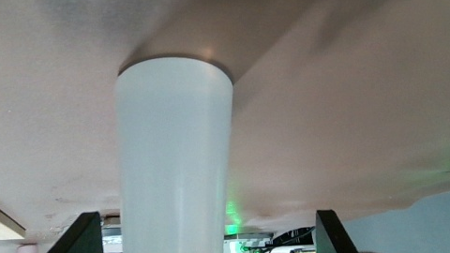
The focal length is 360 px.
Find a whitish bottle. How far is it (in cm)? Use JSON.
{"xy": [176, 195], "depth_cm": 18.3}
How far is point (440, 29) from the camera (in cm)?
19.0
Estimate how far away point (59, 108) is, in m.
0.247
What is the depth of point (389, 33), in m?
0.191
